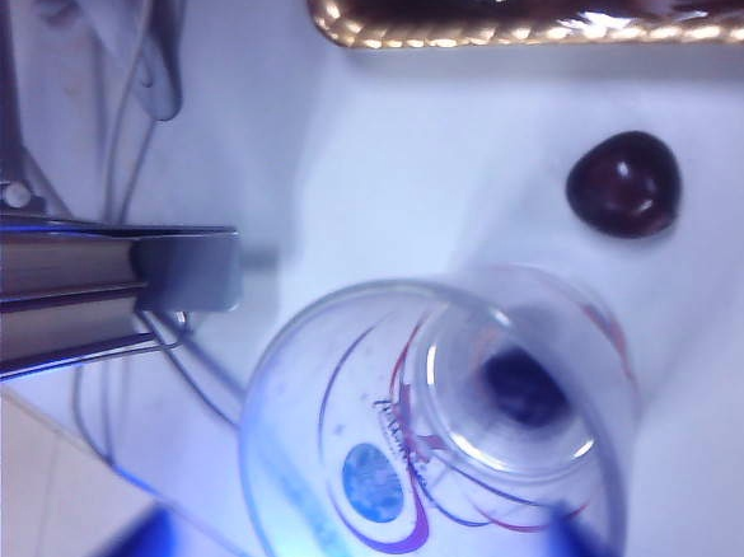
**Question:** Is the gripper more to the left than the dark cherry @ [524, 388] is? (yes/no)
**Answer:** yes

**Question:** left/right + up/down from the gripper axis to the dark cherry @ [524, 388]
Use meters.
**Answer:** 0.043 meters right / 0.046 meters down

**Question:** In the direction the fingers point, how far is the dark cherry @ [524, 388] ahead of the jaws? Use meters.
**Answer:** 0.080 meters

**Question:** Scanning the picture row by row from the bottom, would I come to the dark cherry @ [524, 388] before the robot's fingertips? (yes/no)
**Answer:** no

